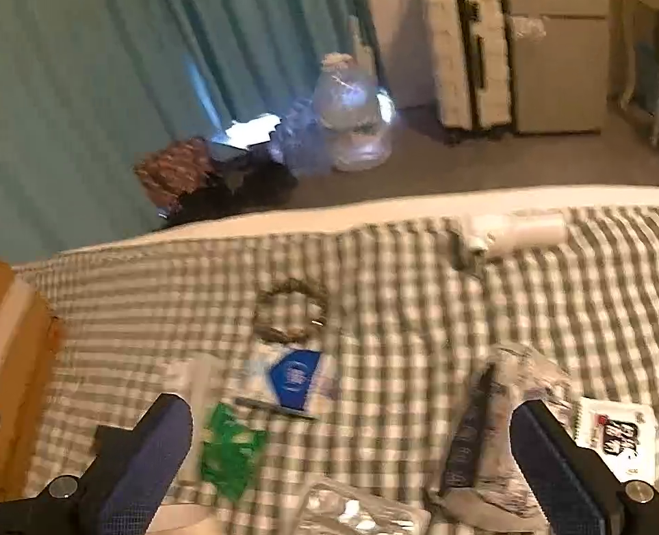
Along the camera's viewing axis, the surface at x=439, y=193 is 1.4 meters out.
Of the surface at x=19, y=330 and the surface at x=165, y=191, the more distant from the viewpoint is the surface at x=165, y=191.
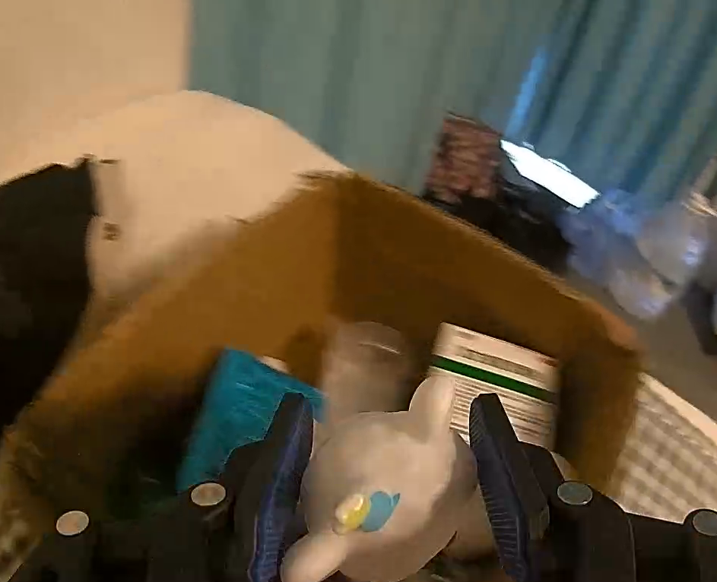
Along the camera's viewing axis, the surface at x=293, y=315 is 0.3 meters out.
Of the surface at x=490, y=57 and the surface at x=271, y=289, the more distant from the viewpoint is the surface at x=490, y=57.
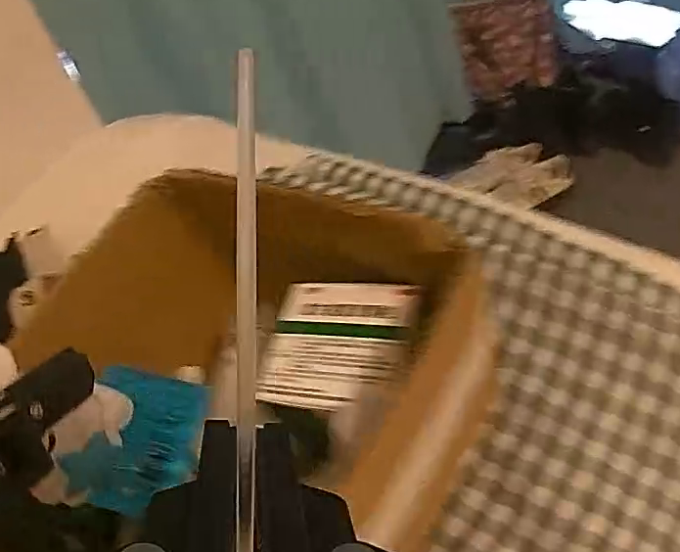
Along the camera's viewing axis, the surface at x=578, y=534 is 0.3 meters out.
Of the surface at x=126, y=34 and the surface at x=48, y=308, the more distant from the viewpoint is the surface at x=126, y=34.
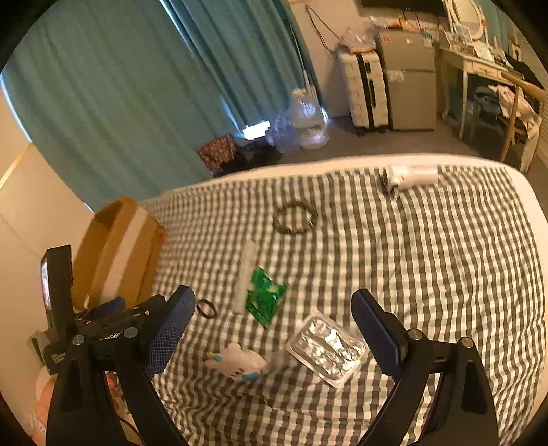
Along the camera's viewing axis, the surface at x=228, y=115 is 1.9 meters out.
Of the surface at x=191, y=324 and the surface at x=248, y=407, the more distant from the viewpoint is the surface at x=191, y=324.
